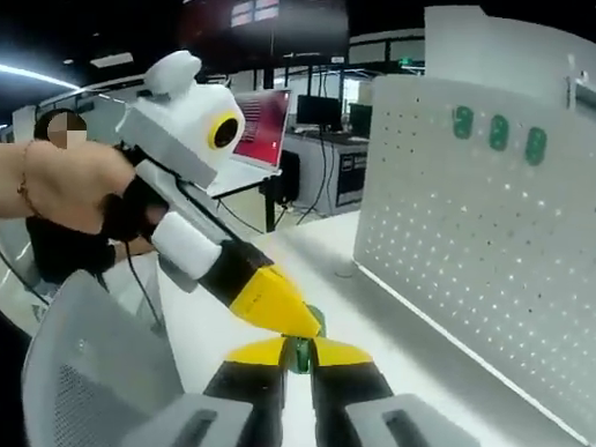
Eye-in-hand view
estimated depth of the spot at pixel (384,263): 42.6 centimeters
the spot at pixel (422,233) distance from lens: 34.2 centimeters
the spot at pixel (437,397) distance to camera: 22.5 centimeters
